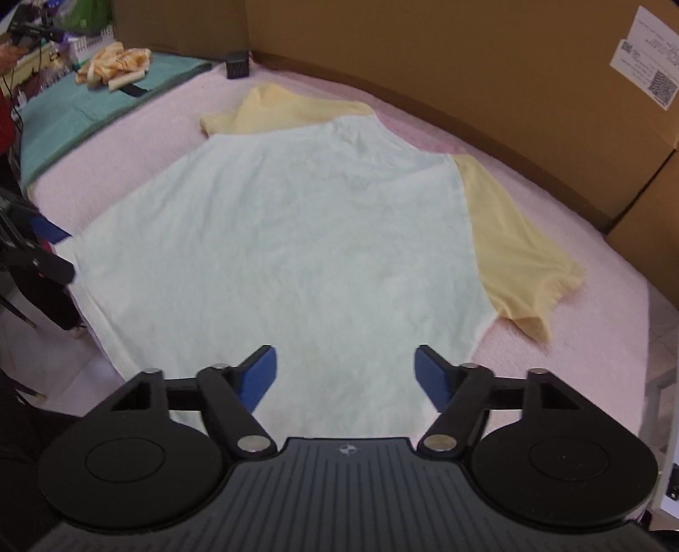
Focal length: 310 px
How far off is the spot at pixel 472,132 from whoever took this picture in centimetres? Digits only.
36.5

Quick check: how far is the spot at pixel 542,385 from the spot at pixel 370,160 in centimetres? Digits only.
29.7

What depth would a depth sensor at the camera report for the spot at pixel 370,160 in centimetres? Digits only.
32.6

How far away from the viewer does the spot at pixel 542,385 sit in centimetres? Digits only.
7.5

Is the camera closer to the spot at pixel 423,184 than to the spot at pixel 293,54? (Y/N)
Y.

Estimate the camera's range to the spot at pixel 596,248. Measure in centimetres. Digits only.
30.2

